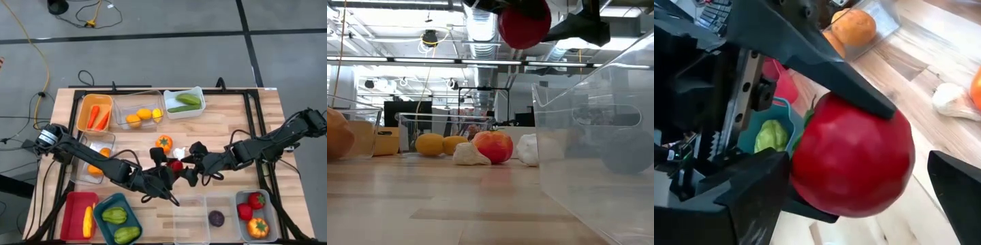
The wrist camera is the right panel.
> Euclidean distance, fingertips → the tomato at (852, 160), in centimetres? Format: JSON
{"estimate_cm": 1.7}
